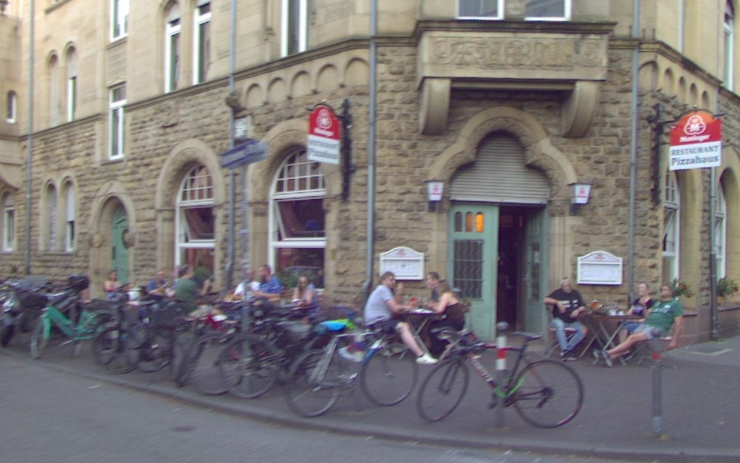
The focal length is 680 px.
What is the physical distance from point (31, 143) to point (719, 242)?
64.4 feet

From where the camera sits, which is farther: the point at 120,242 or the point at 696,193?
the point at 120,242

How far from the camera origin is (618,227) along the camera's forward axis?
1228 centimetres

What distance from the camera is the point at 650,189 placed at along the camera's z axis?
1252 centimetres

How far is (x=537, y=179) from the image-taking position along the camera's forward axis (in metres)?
12.6

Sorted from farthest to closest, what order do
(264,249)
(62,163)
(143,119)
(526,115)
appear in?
(62,163), (143,119), (264,249), (526,115)

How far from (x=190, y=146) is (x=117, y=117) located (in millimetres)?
4582

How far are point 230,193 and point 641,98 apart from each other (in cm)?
814

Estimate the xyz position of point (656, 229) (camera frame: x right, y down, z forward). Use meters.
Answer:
(5.01, -0.03, 12.54)

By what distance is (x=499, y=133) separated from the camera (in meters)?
12.5

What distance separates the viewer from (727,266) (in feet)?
56.1

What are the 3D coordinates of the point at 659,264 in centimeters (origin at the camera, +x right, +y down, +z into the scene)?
(516, 57, 1274)

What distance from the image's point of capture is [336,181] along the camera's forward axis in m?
12.6

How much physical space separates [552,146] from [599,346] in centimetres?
347

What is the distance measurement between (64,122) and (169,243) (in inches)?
254

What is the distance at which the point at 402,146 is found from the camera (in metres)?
12.2

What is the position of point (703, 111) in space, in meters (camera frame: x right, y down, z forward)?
(5.62, -1.94, 12.22)

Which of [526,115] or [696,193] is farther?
[696,193]

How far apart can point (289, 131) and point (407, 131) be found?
101 inches

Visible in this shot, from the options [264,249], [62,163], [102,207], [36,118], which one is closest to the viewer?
[264,249]

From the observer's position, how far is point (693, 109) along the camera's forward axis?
12316mm

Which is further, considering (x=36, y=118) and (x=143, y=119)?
(x=36, y=118)

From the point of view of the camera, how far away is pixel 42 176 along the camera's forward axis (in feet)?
68.6
